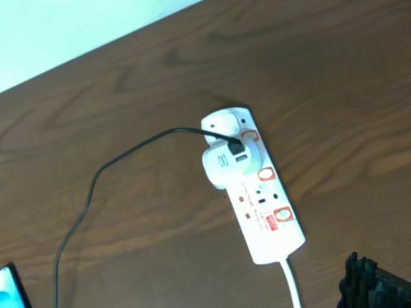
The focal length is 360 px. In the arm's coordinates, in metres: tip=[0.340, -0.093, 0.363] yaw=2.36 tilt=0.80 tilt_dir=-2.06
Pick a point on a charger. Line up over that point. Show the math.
Charger: at (222, 167)
Where the gripper would land: (242, 301)
Gap right in the image ≈ -0.009 m
Gap up in the image ≈ 0.154 m
Image right, in the arm's axes = (cos(yaw), sin(yaw)) = (cos(2.36), sin(2.36)) = (-0.710, 0.704)
Image up, in the arm's axes = (-sin(yaw), cos(yaw)) = (-0.704, -0.710)
Move = gap right · image right + gap up · image up = -0.009 · (-0.710, 0.704) + 0.154 · (-0.704, -0.710) = (-0.102, -0.116) m
Goal = tip + move = (0.340, -0.093) + (-0.102, -0.116) = (0.238, -0.209) m
Length of the move = √((-0.102)² + (-0.116)²) = 0.154 m
Lined up to begin with (within 0.02 m)? 0.154 ≥ 0.02, so no
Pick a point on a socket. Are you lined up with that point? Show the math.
Socket: at (266, 201)
Where the gripper would land: (242, 301)
Gap right in the image ≈ 0.038 m
Gap up in the image ≈ 0.117 m
Image right, in the arm's axes = (cos(yaw), sin(yaw)) = (cos(2.36), sin(2.36)) = (-0.710, 0.704)
Image up, in the arm's axes = (-sin(yaw), cos(yaw)) = (-0.704, -0.710)
Move = gap right · image right + gap up · image up = 0.038 · (-0.710, 0.704) + 0.117 · (-0.704, -0.710) = (-0.109, -0.056) m
Goal = tip + move = (0.340, -0.093) + (-0.109, -0.056) = (0.231, -0.149) m
Length of the move = √((-0.109)² + (-0.056)²) = 0.123 m
Lined up (within 0.02 m)? 0.123 ≥ 0.02, so no
